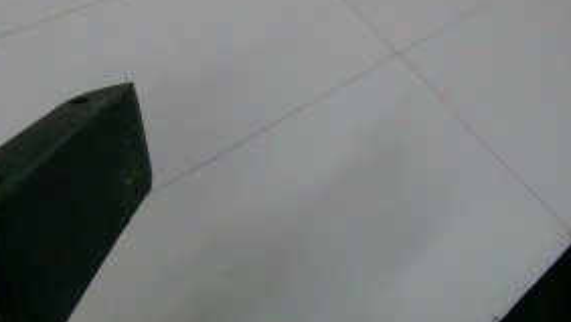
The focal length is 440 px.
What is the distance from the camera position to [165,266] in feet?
0.50

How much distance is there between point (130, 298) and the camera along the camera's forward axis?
0.15 m

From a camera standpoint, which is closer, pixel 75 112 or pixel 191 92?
pixel 75 112

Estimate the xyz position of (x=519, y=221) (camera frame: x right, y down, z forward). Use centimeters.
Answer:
(9.2, 2.4, 16.5)

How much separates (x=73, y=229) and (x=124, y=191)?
1.5 centimetres

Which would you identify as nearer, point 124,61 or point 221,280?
point 221,280

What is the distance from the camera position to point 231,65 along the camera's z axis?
0.19 meters

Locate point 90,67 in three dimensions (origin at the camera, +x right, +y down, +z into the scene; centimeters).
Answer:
(-7.7, -3.8, 18.4)

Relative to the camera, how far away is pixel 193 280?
0.15 m

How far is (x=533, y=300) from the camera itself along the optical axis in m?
0.15

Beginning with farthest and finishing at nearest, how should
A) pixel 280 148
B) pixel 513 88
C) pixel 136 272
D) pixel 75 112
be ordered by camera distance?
pixel 513 88 → pixel 280 148 → pixel 136 272 → pixel 75 112

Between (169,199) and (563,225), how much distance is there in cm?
15.2

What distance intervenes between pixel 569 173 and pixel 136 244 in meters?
0.17

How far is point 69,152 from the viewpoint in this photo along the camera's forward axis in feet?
0.23

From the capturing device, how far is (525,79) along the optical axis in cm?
19.7

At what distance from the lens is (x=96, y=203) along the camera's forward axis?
0.08 meters

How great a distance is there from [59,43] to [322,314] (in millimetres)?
149

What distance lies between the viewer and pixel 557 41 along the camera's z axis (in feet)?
0.69

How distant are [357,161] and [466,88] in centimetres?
6.7

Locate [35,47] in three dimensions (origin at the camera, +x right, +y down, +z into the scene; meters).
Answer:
(-0.099, -0.046, 0.186)

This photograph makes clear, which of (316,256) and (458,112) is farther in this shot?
(458,112)

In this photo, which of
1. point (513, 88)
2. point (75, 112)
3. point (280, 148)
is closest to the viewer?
point (75, 112)

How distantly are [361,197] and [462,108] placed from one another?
6.6 cm
